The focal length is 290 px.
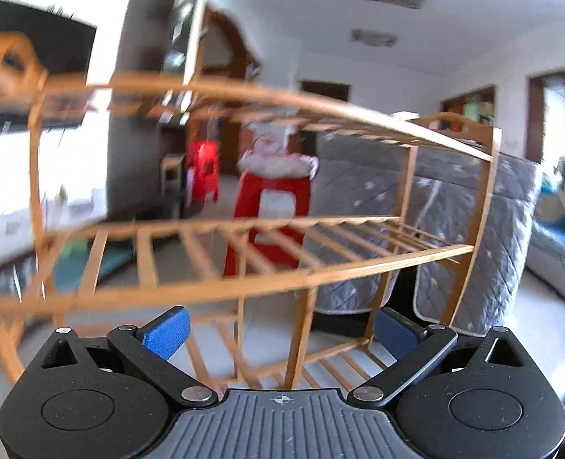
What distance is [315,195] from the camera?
2.701 feet

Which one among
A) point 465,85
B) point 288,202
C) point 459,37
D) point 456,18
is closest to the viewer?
point 288,202

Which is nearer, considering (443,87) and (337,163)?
(337,163)

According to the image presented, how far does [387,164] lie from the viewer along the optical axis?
71.8 centimetres

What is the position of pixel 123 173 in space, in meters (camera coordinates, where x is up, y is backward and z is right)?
(0.347, -1.568, -0.960)

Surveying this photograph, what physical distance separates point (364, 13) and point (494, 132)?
11.900 feet

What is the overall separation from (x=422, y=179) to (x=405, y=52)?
4.332 m

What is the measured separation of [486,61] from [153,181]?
15.033 feet

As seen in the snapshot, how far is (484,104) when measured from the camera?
10.811 feet

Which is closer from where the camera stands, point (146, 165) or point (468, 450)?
point (468, 450)

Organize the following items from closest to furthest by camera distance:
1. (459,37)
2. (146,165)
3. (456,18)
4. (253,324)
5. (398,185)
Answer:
(398,185), (253,324), (146,165), (456,18), (459,37)

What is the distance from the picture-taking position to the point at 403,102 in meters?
4.422

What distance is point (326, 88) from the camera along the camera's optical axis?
468.0 centimetres

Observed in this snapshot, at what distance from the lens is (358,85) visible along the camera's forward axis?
4515 mm

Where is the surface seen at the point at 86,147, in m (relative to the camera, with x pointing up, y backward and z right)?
(0.445, -1.253, -1.032)

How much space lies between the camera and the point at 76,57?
1.013m

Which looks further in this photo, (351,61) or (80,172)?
(351,61)

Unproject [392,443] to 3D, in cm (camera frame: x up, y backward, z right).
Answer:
(-4.1, -4.2, 2.1)

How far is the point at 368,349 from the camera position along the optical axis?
780 millimetres

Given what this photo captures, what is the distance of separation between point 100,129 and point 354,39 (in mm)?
3917

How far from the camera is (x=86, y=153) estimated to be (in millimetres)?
1266

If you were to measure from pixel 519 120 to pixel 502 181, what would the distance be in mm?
3156

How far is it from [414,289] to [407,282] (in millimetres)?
34
